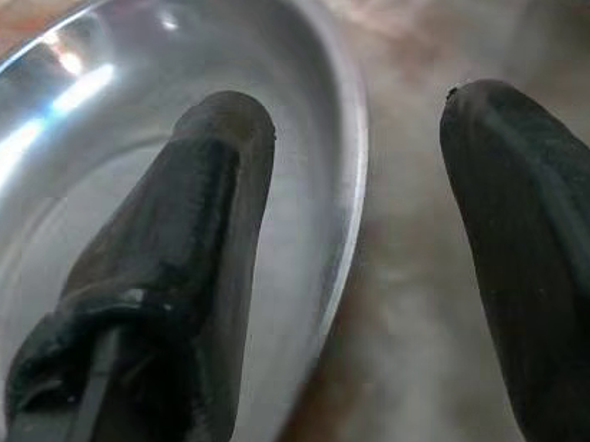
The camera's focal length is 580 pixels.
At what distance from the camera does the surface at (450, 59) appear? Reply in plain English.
About 5.9 inches.
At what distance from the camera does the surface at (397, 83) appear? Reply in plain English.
About 6.1 inches.
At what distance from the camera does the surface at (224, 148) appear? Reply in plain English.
About 2.9 inches.
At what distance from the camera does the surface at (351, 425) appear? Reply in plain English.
About 4.6 inches.
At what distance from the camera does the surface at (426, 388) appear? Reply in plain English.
About 4.5 inches.
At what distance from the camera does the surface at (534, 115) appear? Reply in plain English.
About 2.9 inches.
